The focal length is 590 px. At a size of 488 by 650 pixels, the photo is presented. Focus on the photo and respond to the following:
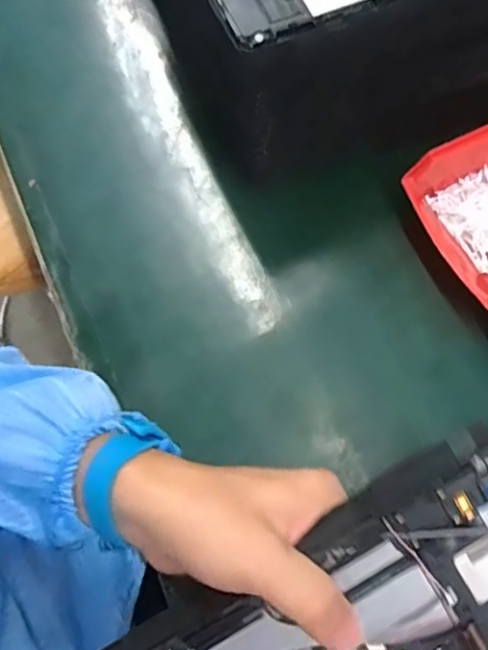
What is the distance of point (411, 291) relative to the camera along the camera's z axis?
42.6cm

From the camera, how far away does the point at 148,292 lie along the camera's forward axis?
0.441m

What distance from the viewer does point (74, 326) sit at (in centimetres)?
43.7

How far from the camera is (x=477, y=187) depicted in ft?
1.428

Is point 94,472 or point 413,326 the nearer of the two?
point 94,472

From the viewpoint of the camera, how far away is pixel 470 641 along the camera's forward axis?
26.0cm

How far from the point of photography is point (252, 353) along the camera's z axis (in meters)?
0.420

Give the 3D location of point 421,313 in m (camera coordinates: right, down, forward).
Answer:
(0.133, -0.009, 0.419)

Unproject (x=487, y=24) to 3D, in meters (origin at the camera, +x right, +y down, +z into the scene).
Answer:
(0.165, -0.203, 0.369)

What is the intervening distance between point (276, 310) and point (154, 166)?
0.156 metres

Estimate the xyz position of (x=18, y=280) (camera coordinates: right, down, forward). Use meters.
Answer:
(-0.269, -0.057, 0.781)

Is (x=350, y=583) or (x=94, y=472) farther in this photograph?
(x=94, y=472)

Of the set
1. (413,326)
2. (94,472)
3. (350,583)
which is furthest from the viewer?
(413,326)

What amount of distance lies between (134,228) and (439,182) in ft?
0.783

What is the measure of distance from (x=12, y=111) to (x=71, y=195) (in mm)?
97

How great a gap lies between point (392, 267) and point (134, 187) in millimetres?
211

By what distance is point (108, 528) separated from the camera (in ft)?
0.970

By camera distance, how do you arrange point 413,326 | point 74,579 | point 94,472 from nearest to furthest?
point 94,472, point 413,326, point 74,579

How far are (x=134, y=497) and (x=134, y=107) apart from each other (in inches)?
13.24

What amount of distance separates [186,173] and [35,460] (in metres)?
0.254

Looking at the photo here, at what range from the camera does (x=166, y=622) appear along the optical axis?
0.953 ft

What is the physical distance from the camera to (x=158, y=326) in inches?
16.90
